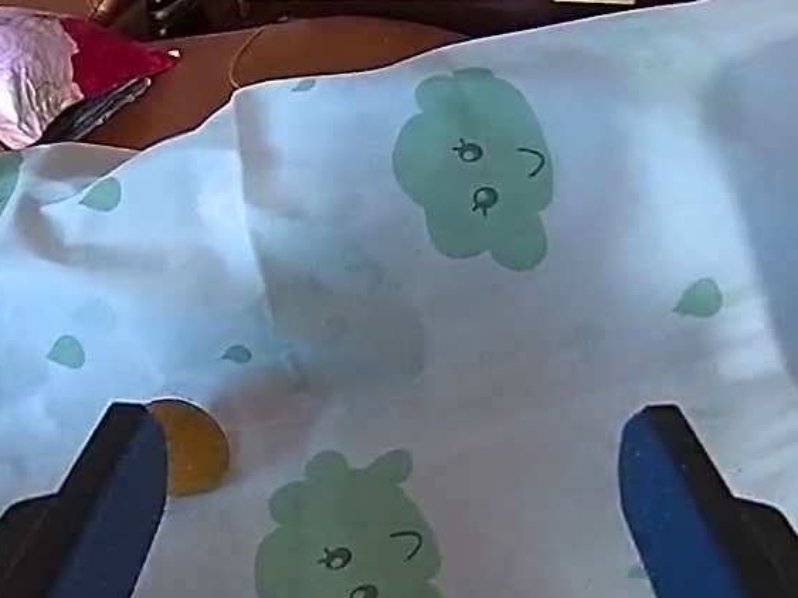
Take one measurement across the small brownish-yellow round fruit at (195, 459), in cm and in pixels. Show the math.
Actual span ≈ 2.6 cm
Endpoints: (183, 400), (203, 492)
Apparent span = √((203 - 183)² + (492 - 400)²) = 94 px
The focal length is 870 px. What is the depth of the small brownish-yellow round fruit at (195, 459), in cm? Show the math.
Depth = focal length · actual span / apparent span = 870 · 2.6 / 94 = 24.1 cm
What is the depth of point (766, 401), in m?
0.212
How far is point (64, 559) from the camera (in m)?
0.080
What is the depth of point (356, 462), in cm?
22.8
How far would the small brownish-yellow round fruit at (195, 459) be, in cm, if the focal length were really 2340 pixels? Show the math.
Depth = focal length · actual span / apparent span = 2340 · 2.6 / 94 = 64.7 cm
